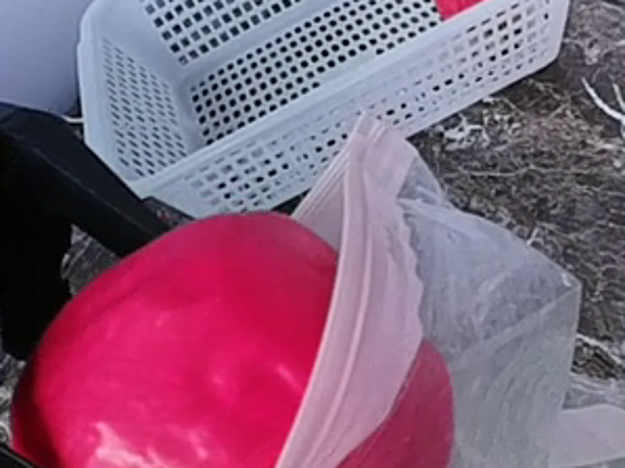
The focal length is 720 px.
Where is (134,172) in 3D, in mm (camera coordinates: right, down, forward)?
(-111, -39, 438)

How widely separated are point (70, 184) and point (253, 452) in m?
0.09

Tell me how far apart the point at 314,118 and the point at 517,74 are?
15.8 cm

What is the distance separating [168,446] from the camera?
0.311 feet

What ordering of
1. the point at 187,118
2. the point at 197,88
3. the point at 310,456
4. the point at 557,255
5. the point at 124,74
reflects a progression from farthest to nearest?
the point at 197,88 → the point at 187,118 → the point at 124,74 → the point at 557,255 → the point at 310,456

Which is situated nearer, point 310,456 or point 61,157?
point 310,456

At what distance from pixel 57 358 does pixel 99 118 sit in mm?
379

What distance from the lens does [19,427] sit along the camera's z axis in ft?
0.35

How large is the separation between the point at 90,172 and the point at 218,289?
0.07 meters

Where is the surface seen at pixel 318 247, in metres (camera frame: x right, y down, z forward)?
(0.001, 0.002, 0.123)

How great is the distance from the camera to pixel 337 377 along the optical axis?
9.9 cm

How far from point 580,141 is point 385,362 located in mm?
375

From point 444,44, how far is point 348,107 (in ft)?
0.22

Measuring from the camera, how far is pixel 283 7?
0.60m

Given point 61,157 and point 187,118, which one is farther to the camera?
point 187,118

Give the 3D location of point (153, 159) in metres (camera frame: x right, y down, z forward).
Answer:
(-0.108, -0.051, 0.477)

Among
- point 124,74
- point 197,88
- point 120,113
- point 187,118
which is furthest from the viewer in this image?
point 197,88

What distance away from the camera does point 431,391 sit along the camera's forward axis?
11.5 cm

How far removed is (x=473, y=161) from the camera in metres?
0.46

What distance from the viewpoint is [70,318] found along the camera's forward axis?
4.40 inches

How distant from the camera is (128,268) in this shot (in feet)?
0.37

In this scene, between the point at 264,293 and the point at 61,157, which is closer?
the point at 264,293

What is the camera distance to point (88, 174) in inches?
6.34
